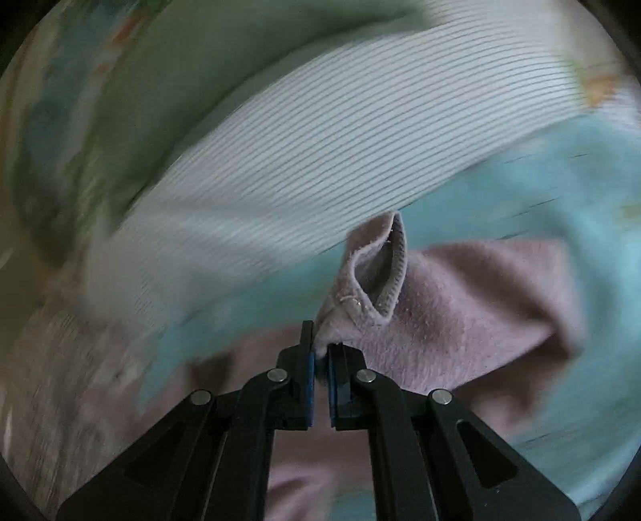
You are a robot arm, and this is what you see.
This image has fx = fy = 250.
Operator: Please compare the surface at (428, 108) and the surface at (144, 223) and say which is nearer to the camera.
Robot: surface at (428, 108)
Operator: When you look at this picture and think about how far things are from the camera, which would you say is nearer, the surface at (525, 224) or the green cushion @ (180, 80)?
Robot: surface at (525, 224)
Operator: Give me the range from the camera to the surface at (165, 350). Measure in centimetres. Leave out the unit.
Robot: 59.0
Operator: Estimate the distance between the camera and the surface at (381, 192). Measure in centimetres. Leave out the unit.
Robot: 32.4
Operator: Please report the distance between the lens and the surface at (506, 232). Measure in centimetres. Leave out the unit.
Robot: 19.8
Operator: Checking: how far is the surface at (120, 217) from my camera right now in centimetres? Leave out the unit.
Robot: 36.7
